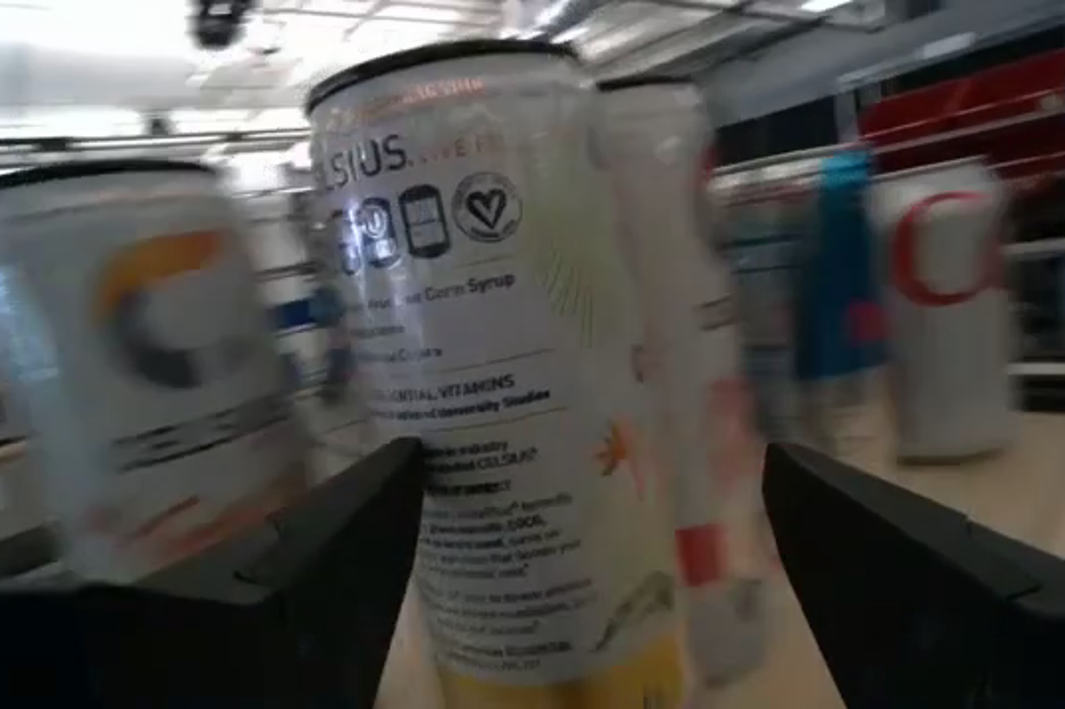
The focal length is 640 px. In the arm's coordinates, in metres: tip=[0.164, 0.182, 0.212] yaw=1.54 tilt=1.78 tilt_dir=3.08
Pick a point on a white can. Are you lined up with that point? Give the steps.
White can: pixel (509, 377)
Where the gripper would land if lowered straight down: (611, 474)
Offset right in the picture ≈ -0.014 m
Offset up in the picture ≈ -0.006 m (as if seen from straight overhead; perspective puts the point's pixel above the landing spot)
Picture right, in the arm's axes = (cos(yaw), sin(yaw)) = (cos(1.54), sin(1.54)) = (0.031, 1.000)
Picture up, in the arm's axes = (-sin(yaw), cos(yaw)) = (-1.000, 0.031)
Move = offset right × picture right + offset up × picture up = -0.014 × (0.031, 1.000) + (-0.006) × (-1.000, 0.031) = (0.006, -0.014) m
Target = tip + move = (0.164, 0.182) + (0.006, -0.014) = (0.170, 0.168) m
Length of the move = √(0.006² + (-0.014)²) = 0.015 m
Lined up (within 0.02 m)? 0.015 < 0.02, so yes
